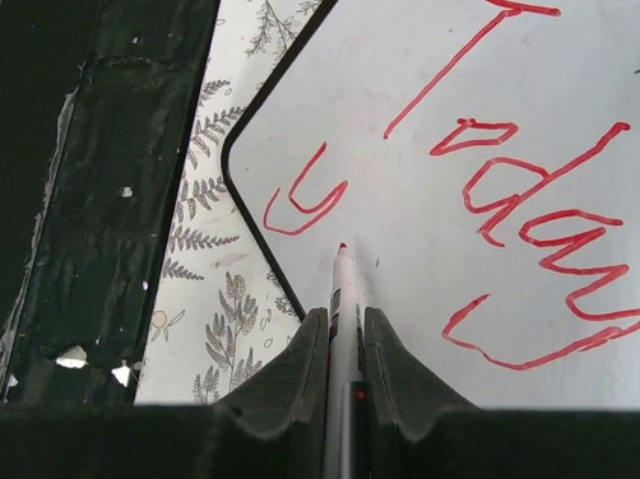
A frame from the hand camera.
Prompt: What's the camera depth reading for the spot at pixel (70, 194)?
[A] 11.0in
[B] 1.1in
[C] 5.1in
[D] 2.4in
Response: A

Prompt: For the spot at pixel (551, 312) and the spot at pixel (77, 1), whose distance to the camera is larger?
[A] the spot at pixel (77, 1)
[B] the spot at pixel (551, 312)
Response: A

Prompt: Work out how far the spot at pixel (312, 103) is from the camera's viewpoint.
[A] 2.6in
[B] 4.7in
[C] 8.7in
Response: C

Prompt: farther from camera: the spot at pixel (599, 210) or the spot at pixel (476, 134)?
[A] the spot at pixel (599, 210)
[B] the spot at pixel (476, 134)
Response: B

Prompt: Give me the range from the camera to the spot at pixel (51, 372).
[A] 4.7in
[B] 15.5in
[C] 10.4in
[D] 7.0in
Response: C

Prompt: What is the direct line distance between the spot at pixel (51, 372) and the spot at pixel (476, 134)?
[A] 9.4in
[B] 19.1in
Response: A

